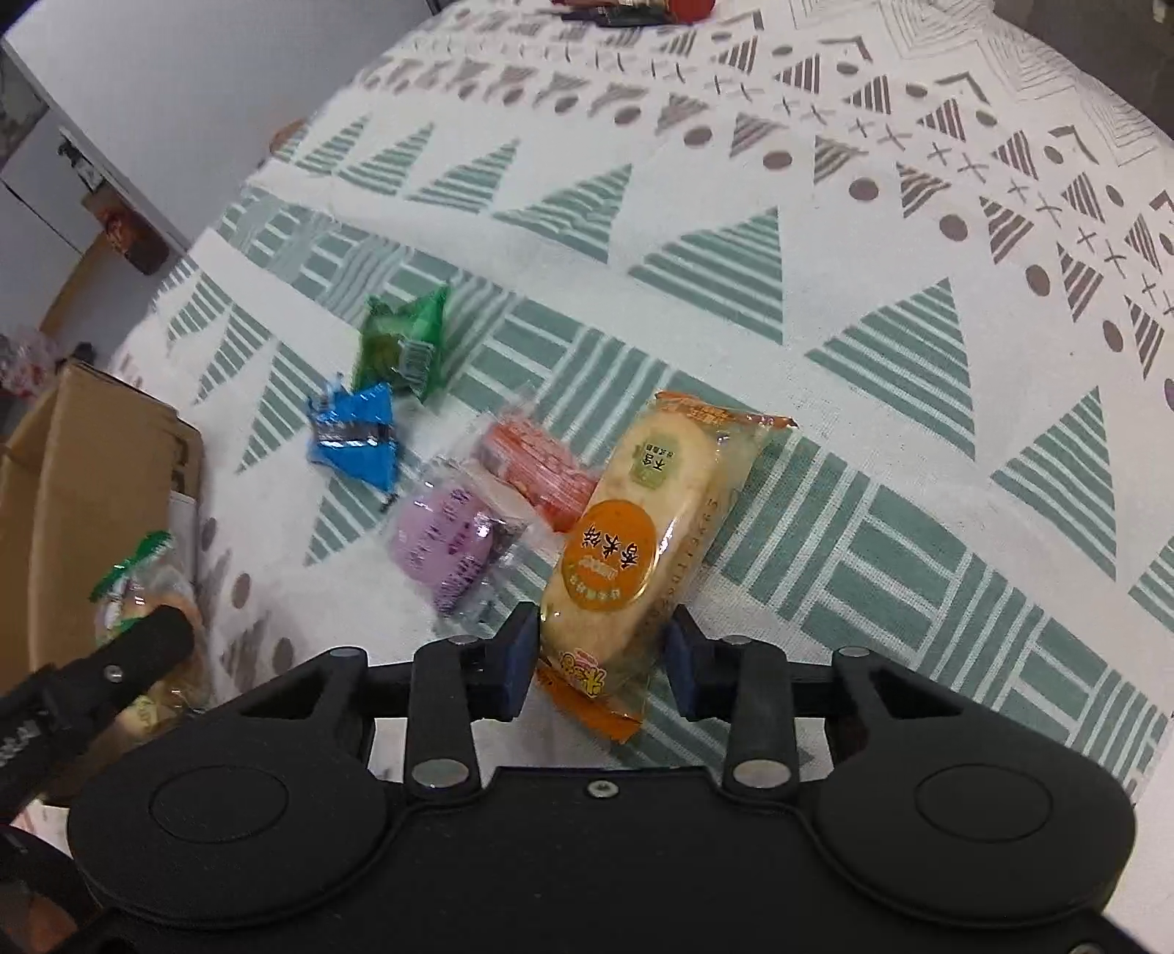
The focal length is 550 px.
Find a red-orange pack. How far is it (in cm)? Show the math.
Location: (536, 470)
Edge pixels: (518, 490), (559, 442)
Size in the image = sqrt((559 - 518)**2 + (490 - 442)**2) = 63 px
True size ~ 2.1 cm
Distance = focal length * true size / size in the image = 550 * 2.1 / 63 = 18.3 cm
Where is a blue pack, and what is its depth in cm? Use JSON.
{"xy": [356, 437], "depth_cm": 20.7}
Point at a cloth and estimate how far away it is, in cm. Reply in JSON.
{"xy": [881, 368], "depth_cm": 17.9}
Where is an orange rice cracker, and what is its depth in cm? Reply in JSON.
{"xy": [639, 544], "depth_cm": 12.9}
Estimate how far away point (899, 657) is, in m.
0.148
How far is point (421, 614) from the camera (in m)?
0.191
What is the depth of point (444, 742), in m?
0.063
